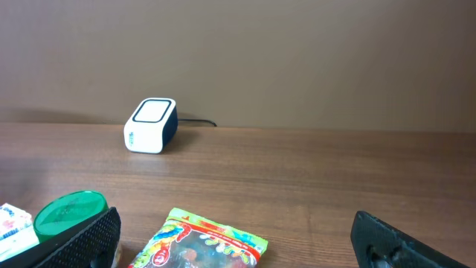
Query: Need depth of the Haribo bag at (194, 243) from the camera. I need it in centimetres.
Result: 26.4 cm from the camera.
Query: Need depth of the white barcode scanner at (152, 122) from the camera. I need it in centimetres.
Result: 51.2 cm from the camera.
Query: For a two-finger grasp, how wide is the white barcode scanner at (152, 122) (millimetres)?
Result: roughly 110 mm
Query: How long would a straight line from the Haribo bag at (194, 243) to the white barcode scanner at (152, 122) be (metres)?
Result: Looks like 0.315 m.
